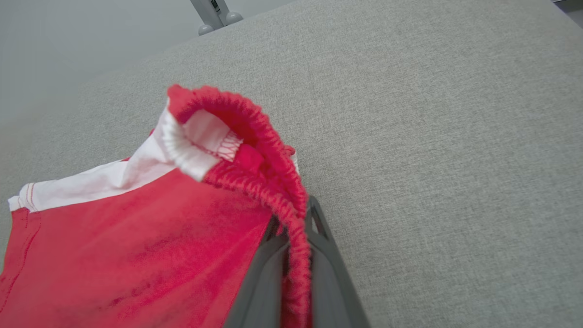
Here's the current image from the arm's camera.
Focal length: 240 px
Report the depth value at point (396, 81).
Roughly 19.4 cm.
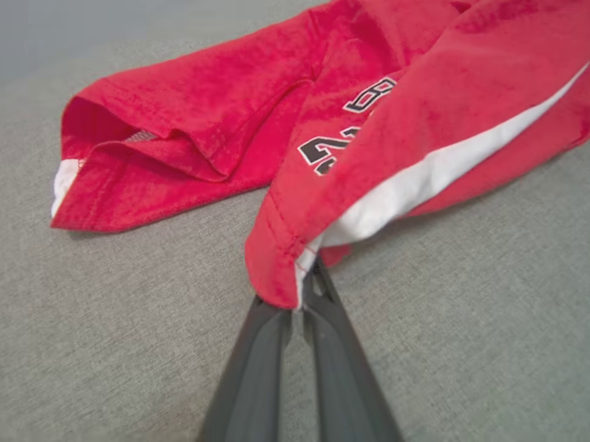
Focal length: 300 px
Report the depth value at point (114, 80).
Roughly 15.4 cm.
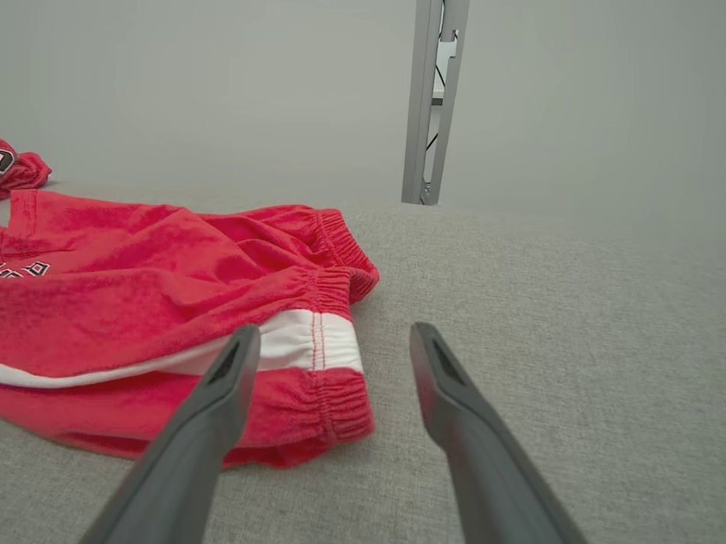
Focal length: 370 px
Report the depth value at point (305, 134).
Roughly 64.6 cm.
